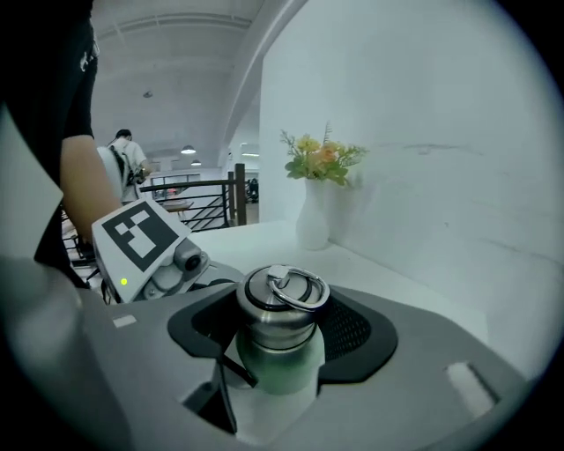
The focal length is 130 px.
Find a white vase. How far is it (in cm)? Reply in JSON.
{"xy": [312, 229], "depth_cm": 36.8}
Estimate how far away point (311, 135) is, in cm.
44.9
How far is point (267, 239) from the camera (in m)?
0.469
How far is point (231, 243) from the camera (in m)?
0.431
